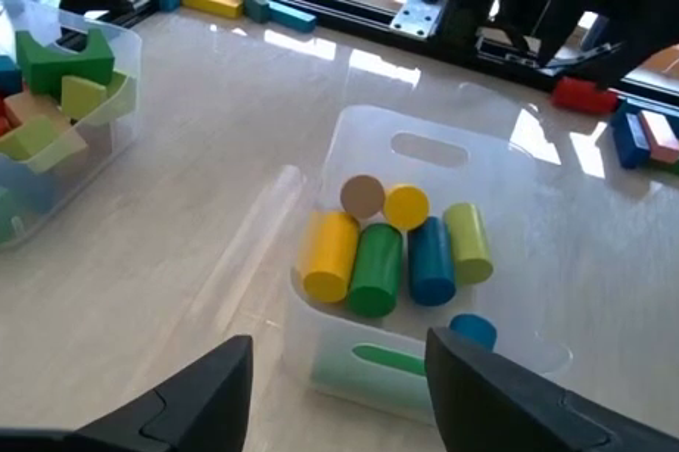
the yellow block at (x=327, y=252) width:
0.035 metres
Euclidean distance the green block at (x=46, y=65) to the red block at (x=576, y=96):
0.551 metres
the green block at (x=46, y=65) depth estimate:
0.333 metres
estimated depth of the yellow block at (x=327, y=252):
0.311 metres
